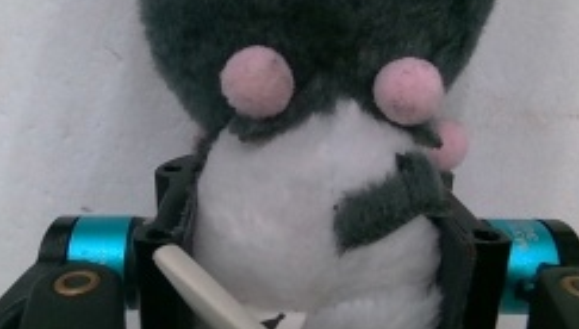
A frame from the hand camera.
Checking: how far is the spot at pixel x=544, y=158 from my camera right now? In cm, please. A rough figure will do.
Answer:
Along the camera's viewing axis, the spot at pixel x=544, y=158 is 12 cm out.
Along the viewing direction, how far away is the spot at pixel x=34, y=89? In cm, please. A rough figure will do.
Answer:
The camera is separated from the spot at pixel x=34, y=89 by 12 cm.
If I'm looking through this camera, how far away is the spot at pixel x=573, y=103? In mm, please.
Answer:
The spot at pixel x=573, y=103 sits 123 mm from the camera.
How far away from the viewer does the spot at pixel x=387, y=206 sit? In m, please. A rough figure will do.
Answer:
Along the camera's viewing axis, the spot at pixel x=387, y=206 is 0.07 m out.
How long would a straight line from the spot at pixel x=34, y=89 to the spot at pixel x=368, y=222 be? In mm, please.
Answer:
distance from the spot at pixel x=34, y=89 to the spot at pixel x=368, y=222 is roughly 97 mm
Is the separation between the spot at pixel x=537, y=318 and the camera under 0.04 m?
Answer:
no
